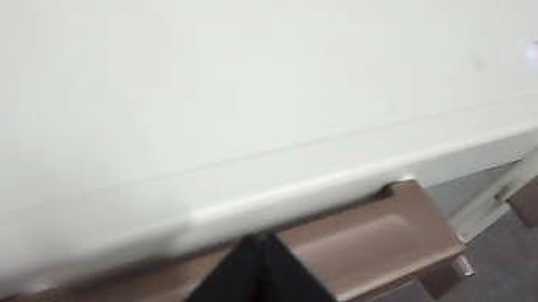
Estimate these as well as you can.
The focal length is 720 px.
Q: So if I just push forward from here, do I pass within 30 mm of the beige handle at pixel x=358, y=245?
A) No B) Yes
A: A) No
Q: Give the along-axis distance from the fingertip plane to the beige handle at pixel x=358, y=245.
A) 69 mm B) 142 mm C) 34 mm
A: A) 69 mm
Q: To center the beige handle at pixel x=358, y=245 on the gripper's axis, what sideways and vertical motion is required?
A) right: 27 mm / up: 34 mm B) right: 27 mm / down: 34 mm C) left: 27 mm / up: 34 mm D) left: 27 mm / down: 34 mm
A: B) right: 27 mm / down: 34 mm
